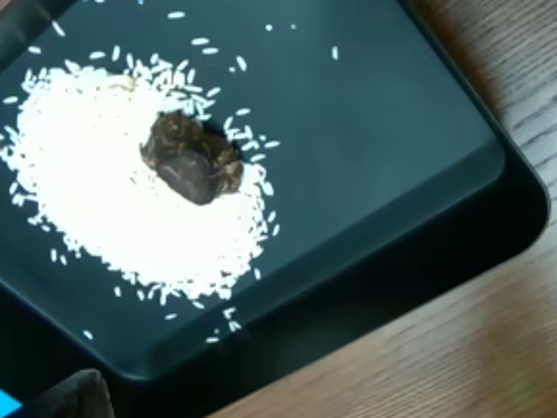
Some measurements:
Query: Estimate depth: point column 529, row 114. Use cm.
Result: 24.9 cm
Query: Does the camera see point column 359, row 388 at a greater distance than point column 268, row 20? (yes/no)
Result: Yes
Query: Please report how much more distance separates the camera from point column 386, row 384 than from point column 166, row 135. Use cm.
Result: 8.2 cm
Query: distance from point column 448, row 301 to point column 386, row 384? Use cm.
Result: 7.0 cm
